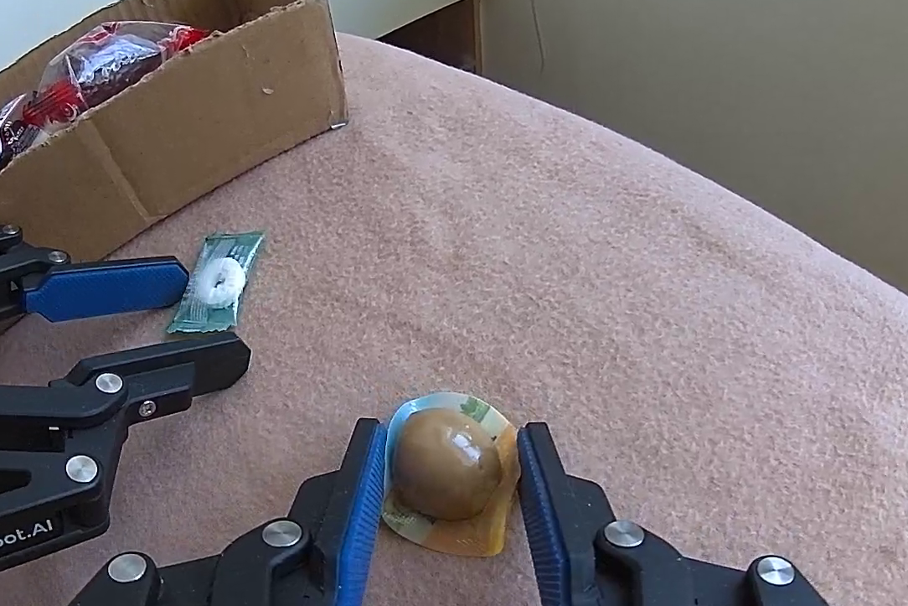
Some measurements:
Suppose something hits the green packet near <216, 285> on the side opposite the brown egg near <444, 466>. Does the green packet near <216, 285> move right or left in the image?
Answer:
Right
To shove the green packet near <216, 285> toward the middle of the image, which side of it do you press on, right or left?
Answer:
Left
Splitting the photo down the middle, which half would be wrong to throw away if the part of the pink cloth near <751, 398> is needed, right or left?
Answer:
Right
If y counts upward from the bottom of the image, does max(y of the brown egg near <444, 466>, y of the green packet near <216, 285>) equal the y of the brown egg near <444, 466>?
Answer:
No
